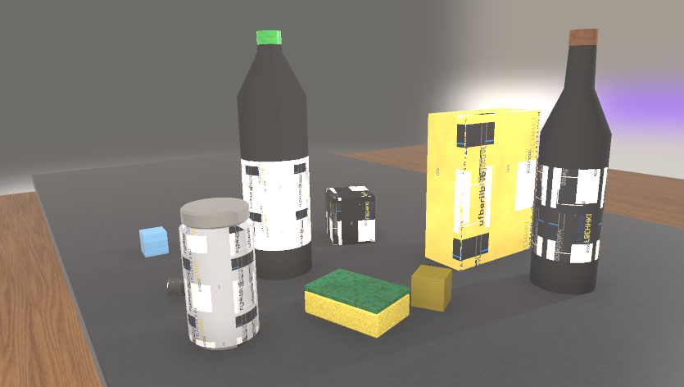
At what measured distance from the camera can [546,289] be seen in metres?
0.60

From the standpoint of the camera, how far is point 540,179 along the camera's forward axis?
0.59 meters

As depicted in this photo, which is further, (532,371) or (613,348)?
(613,348)

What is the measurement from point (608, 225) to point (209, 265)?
701mm

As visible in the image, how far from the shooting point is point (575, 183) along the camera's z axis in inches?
22.14

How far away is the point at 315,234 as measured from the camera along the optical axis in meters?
0.84

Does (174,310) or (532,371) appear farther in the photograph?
(174,310)

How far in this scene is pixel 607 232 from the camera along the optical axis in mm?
818

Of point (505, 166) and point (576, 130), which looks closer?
point (576, 130)

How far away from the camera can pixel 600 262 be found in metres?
0.69

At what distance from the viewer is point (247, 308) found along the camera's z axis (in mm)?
485

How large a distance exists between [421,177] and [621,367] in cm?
85.8

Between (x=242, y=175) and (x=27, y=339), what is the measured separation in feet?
5.51

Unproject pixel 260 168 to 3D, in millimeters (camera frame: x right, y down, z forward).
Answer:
(-100, -31, 618)

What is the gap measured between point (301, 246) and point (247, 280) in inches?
7.08

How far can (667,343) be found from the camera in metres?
0.48

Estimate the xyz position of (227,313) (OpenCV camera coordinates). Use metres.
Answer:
(-0.108, 0.113, 0.472)
